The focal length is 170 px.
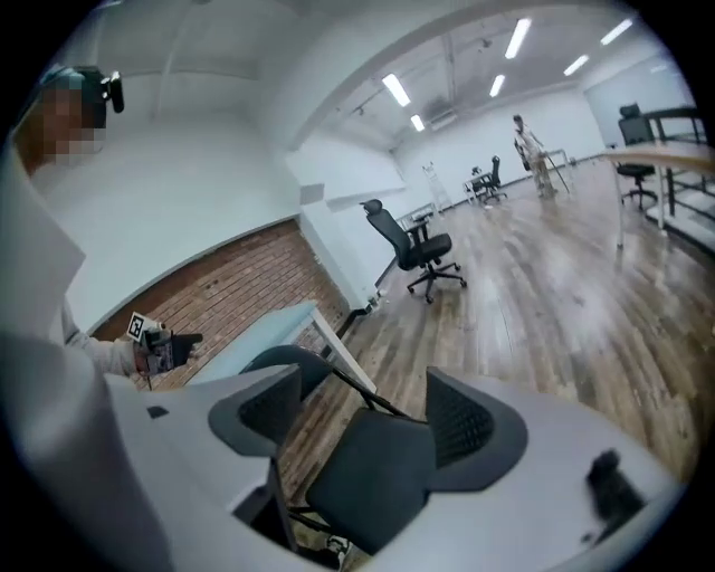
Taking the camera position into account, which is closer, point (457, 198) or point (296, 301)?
point (296, 301)

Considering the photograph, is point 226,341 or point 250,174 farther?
point 250,174

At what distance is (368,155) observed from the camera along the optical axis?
389.2 cm

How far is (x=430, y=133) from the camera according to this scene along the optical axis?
15.209ft

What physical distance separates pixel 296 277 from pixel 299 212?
2.432 feet

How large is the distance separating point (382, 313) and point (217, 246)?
177.3 cm

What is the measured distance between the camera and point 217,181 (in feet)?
3.641

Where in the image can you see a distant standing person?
(525, 146)

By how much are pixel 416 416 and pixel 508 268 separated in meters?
1.591

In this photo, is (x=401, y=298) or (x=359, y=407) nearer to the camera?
(x=359, y=407)

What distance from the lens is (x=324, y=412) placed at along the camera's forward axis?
108.2cm

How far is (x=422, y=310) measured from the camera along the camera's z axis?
5.310 ft

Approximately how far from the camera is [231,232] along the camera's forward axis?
1175 millimetres

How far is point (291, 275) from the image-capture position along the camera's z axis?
1.681 m

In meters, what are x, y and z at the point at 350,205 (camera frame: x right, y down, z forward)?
(-0.175, -1.442, 2.850)

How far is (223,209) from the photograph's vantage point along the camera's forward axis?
114.2 cm

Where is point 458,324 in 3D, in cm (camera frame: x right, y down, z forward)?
(77.6, 30.6, 120.7)

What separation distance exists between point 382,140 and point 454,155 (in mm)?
2636
